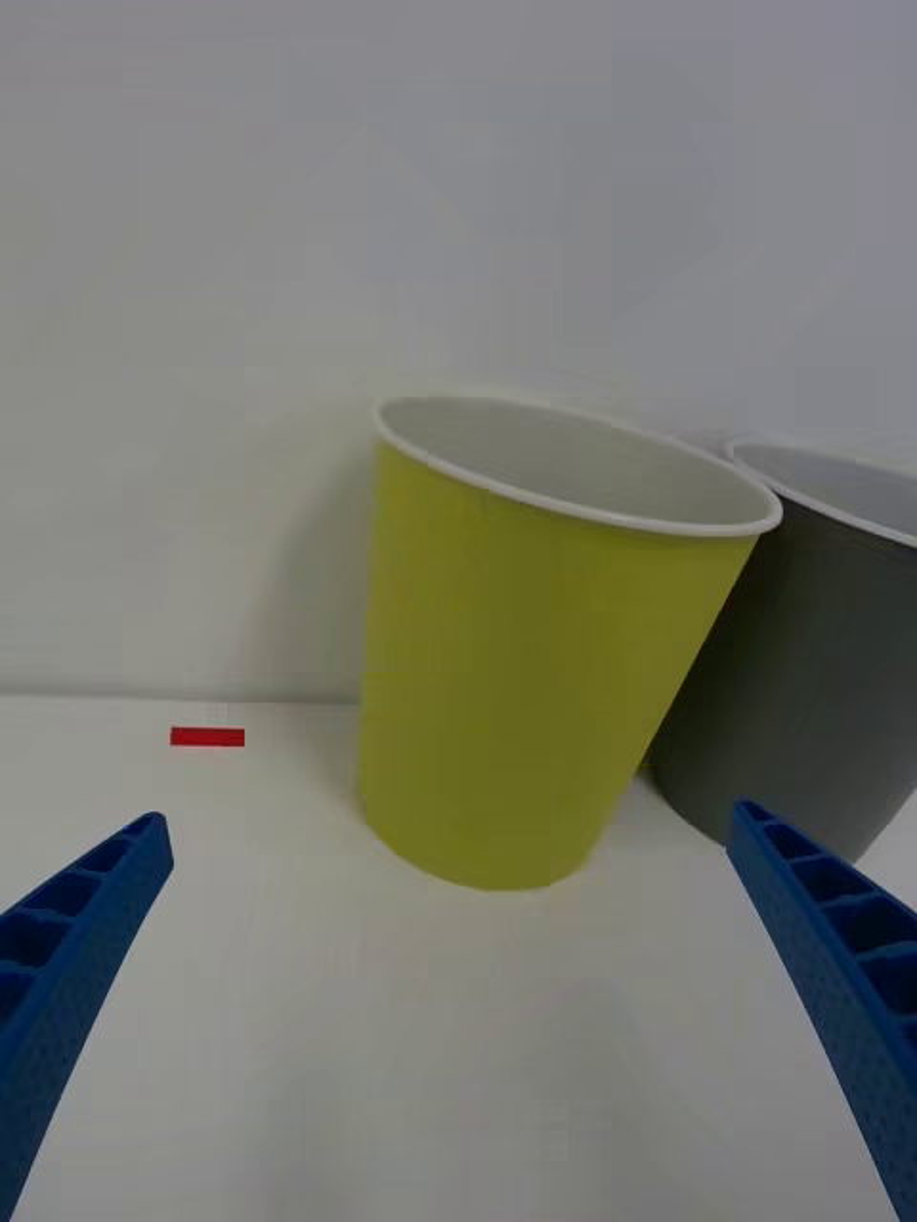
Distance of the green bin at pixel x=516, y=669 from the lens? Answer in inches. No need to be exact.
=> 14 in
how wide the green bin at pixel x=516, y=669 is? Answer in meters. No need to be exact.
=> 0.17 m
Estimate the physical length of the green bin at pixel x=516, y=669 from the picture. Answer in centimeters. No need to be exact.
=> 28 cm
